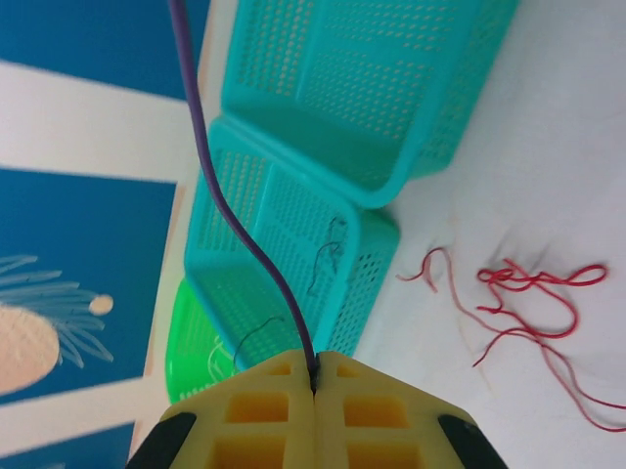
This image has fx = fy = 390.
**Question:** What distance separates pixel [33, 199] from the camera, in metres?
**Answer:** roughly 0.507 metres

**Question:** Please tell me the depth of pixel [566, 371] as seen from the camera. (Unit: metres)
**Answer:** roughly 0.282 metres

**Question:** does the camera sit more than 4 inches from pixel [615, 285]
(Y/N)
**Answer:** Y

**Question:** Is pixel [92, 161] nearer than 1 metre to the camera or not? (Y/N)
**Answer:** Y

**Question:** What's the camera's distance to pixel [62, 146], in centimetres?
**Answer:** roughly 49.5 centimetres

